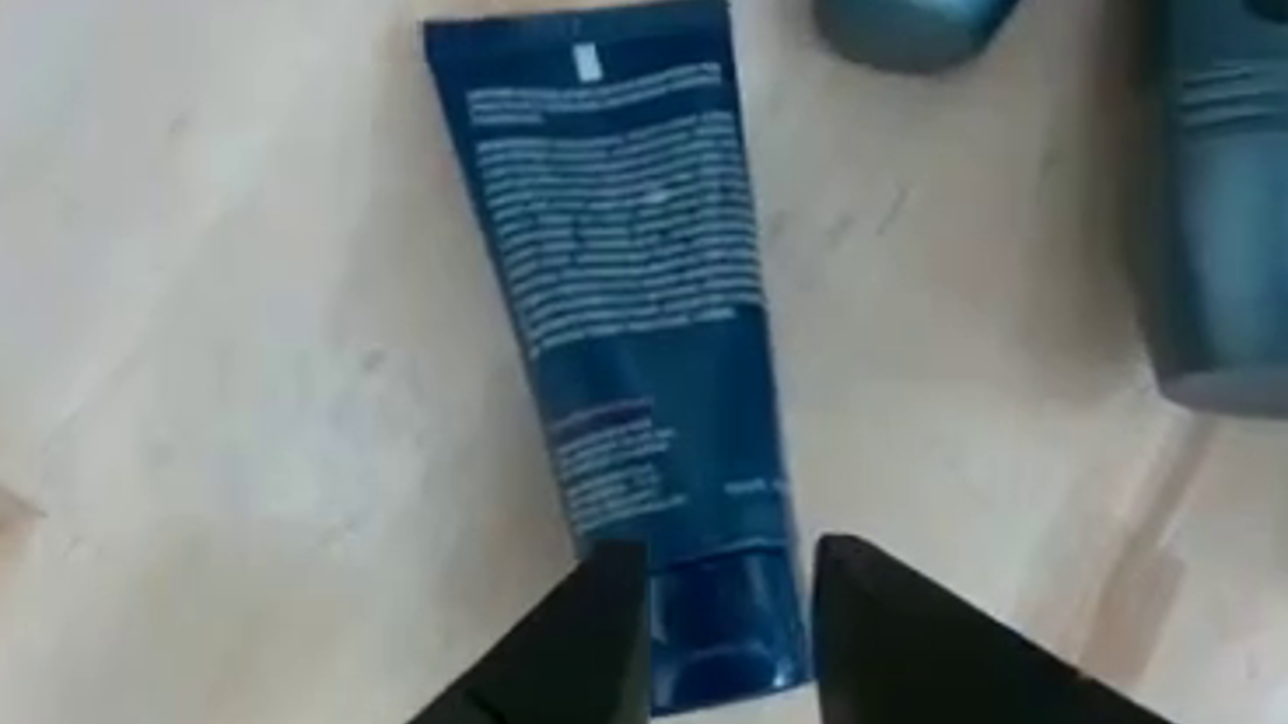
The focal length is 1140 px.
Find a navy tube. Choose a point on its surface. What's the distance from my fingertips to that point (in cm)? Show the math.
Where the fingertips would meet: pixel (754, 602), depth ≈ 10.9 cm
Navy tube: pixel (593, 113), depth ≈ 15.7 cm
Ahead = object depth - fingertip depth = 15.7 - 10.9 = 4.8 cm
Right of the fingertips ≈ -1.8 cm
Down from the fingertips ≈ -5.9 cm
Straight-line distance = sqrt(ahead^2 + right^2 + down^2) = sqrt(4.8^2 + (-1.8)^2 + (-5.9)^2) = 7.8 cm
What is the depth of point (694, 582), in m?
0.142
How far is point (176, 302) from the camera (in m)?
0.163
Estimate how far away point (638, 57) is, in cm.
16.0
